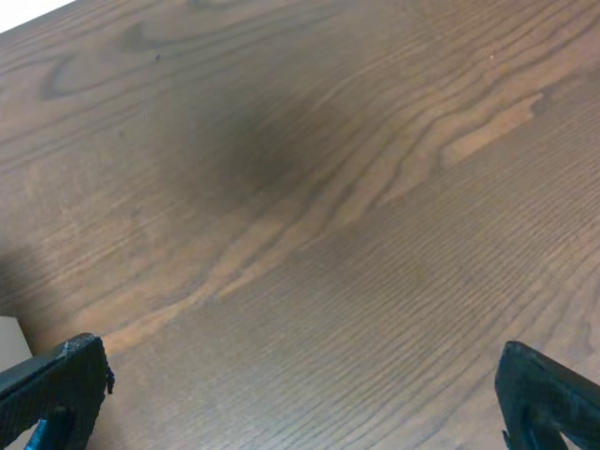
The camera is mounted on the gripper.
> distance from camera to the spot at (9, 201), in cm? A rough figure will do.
Looks like 35 cm.
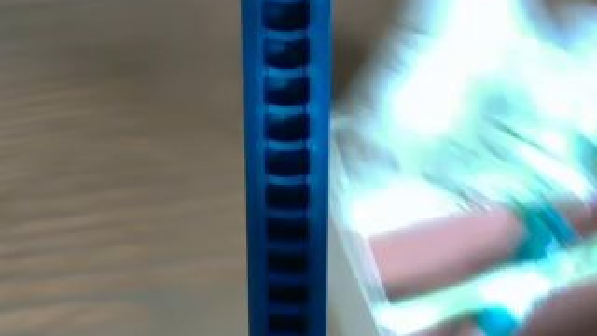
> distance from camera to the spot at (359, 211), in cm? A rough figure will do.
Looks like 28 cm.
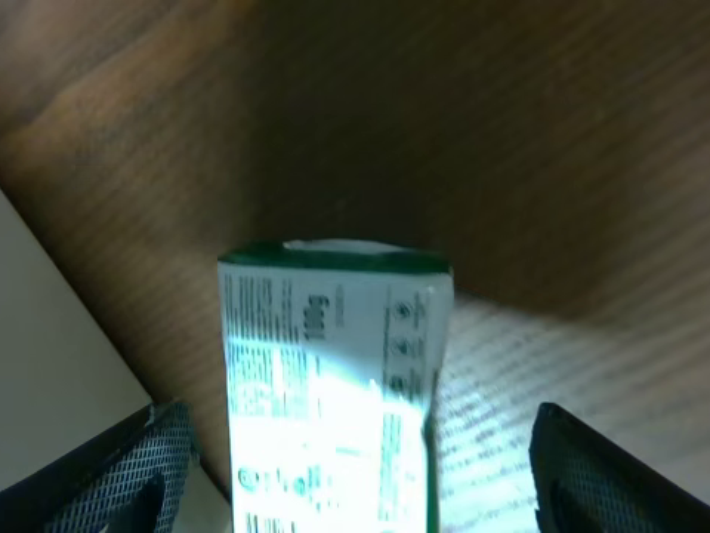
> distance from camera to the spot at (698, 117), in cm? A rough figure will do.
Looks like 12 cm.
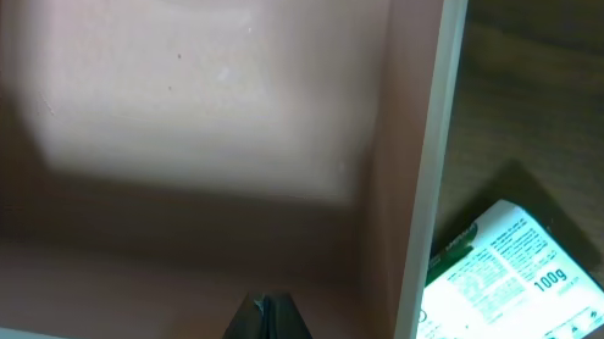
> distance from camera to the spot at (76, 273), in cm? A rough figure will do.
Looks like 16 cm.
